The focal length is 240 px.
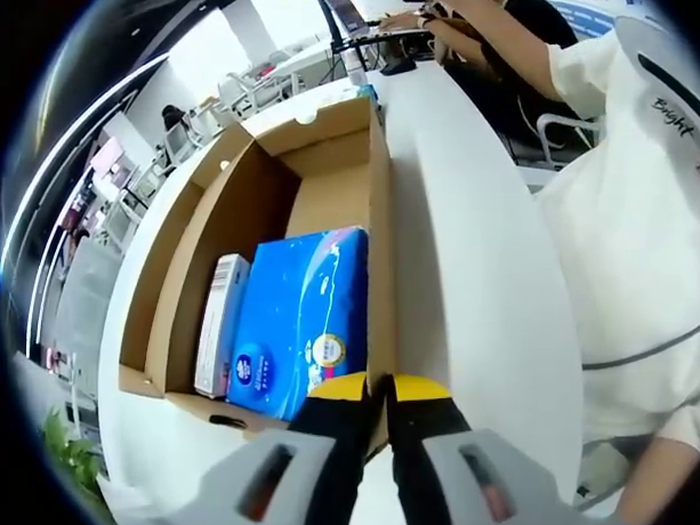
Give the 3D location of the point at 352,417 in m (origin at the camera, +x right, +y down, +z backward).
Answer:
(0.000, 0.051, -0.069)

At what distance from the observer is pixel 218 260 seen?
0.200 metres

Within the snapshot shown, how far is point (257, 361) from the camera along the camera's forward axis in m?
0.142

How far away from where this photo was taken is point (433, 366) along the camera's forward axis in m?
0.158

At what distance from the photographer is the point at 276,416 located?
4.74 inches

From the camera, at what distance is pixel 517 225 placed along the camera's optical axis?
184mm

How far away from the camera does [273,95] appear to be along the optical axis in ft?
6.408

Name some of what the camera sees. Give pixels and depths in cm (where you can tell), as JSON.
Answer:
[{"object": "slim white carton", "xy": [219, 324], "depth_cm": 16.2}, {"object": "blue tissue pack", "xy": [299, 324], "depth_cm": 14.4}, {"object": "open shoe box", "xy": [381, 209]}, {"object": "white table", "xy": [471, 266], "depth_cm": 18.4}]

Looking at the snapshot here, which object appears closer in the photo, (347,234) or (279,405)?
(279,405)

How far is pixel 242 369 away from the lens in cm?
14.3

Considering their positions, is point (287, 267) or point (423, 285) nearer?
point (287, 267)

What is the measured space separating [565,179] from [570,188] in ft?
0.100

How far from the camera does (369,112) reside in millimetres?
230

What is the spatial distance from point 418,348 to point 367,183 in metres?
0.190

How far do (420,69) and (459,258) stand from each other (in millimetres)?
578

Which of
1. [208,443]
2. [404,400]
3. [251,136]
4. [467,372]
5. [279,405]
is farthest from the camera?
[251,136]

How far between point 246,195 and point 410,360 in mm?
230

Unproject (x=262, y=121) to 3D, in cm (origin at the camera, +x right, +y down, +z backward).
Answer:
(-26.9, -41.5, -59.4)
